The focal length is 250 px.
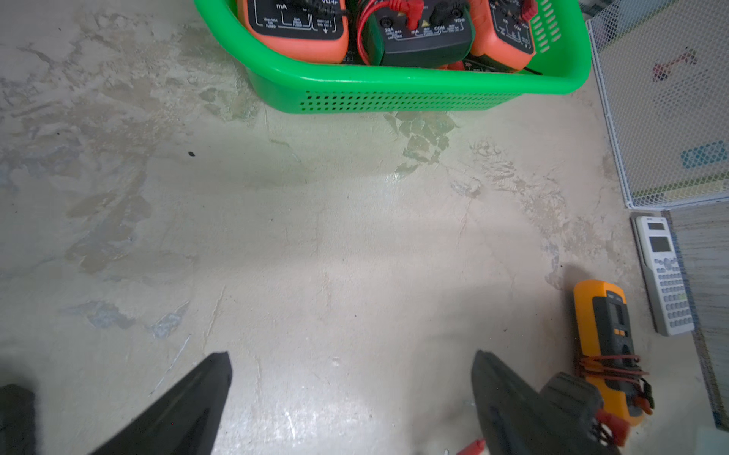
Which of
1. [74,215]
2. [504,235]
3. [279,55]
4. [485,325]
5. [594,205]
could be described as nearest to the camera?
[279,55]

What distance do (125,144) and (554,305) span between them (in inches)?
18.36

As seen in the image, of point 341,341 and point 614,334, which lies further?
point 614,334

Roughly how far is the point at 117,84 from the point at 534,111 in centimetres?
48.2

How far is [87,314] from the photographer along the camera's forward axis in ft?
0.55

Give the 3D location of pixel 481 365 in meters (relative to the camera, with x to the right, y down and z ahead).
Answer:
(0.046, 0.049, 0.093)

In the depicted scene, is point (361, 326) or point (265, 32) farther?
point (361, 326)

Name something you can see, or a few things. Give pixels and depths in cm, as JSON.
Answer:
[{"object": "tabletop", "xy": [315, 236], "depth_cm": 22.9}, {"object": "basket", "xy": [394, 82], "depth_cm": 17.1}]

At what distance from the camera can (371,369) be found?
0.23 metres

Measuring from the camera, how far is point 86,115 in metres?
0.19

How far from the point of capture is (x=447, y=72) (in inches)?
7.38

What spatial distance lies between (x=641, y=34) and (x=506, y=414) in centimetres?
63.0

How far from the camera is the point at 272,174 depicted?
22.6 centimetres

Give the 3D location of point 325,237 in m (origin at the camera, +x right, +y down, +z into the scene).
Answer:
(-0.027, 0.013, 0.232)

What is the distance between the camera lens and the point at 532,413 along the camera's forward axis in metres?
0.07

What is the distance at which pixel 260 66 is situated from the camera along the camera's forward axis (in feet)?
0.47

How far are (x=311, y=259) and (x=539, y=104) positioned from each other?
0.40 m

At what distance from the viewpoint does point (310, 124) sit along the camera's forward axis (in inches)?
9.73
